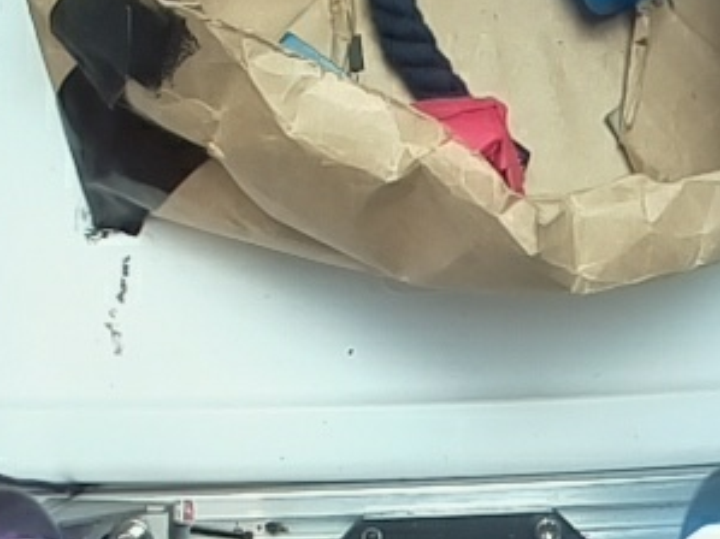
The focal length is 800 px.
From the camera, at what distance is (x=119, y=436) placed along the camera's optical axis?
284 mm

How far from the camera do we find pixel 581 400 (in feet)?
0.928

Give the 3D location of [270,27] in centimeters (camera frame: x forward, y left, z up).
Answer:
(28.7, 3.2, 8.8)

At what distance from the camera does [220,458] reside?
0.925ft

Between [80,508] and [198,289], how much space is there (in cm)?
8.8

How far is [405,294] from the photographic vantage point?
0.286 m

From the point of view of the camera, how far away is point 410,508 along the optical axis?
0.282 m

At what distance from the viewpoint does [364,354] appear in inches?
11.23

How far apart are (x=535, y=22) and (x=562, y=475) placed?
163 millimetres

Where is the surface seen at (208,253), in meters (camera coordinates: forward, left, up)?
(0.289, 0.055, 0.006)

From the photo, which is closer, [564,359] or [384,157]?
[384,157]

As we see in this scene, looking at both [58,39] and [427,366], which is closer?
[58,39]

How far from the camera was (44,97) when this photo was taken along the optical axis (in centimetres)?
29.6

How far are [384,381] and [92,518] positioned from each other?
0.372 ft

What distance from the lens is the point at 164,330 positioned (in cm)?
28.8

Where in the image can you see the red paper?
(480, 135)

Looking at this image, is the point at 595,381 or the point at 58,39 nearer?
the point at 58,39

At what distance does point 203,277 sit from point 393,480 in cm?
9.9
